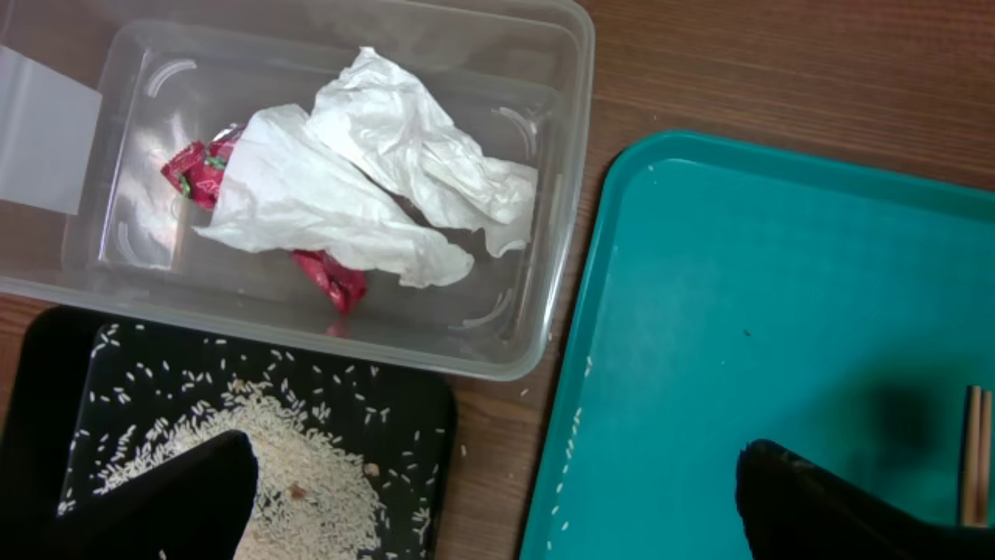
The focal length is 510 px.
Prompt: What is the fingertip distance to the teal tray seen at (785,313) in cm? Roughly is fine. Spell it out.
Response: thirty centimetres

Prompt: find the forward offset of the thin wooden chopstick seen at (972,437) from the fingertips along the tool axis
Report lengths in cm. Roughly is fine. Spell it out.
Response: seventeen centimetres

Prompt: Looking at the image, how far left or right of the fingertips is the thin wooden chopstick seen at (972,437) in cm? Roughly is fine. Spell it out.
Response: right: twenty-nine centimetres

